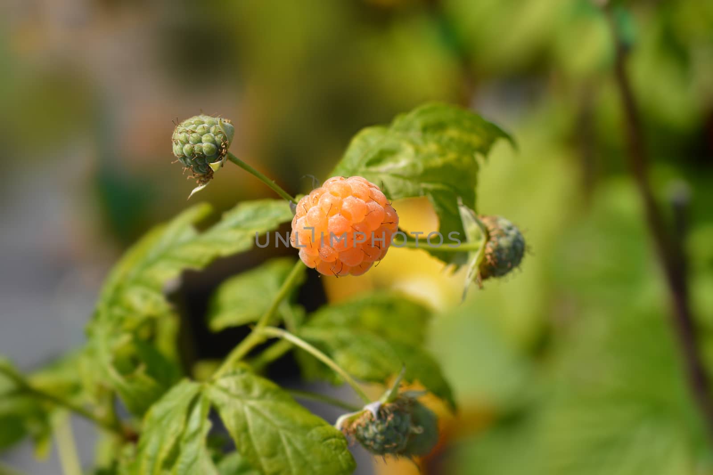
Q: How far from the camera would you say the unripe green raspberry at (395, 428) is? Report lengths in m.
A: about 0.176 m
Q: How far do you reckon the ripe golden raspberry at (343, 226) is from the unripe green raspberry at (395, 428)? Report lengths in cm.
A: about 4.4 cm
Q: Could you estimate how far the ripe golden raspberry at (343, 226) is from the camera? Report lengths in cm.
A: about 15.8 cm
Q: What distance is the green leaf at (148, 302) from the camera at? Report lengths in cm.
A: about 20.2 cm
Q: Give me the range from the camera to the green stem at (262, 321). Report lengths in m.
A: about 0.186 m
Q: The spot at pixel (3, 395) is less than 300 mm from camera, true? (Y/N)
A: Y
